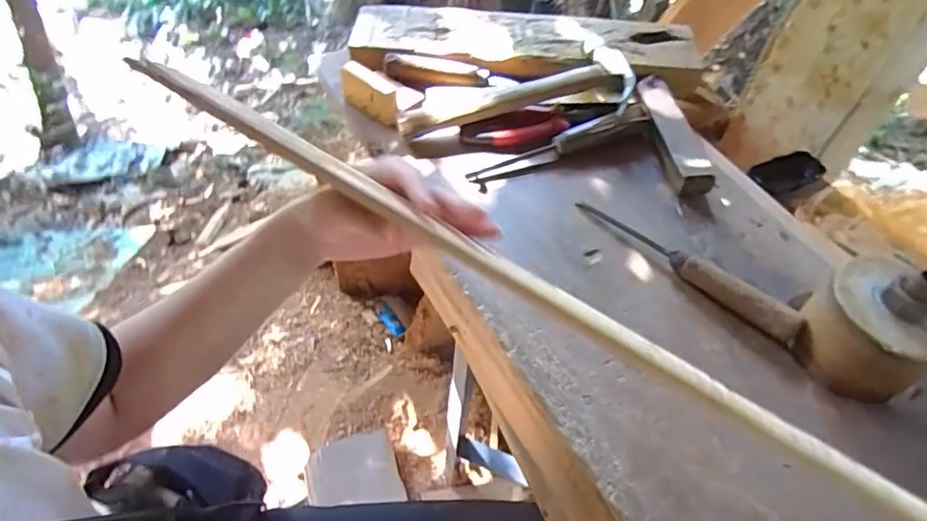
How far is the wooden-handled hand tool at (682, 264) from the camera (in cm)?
55.0
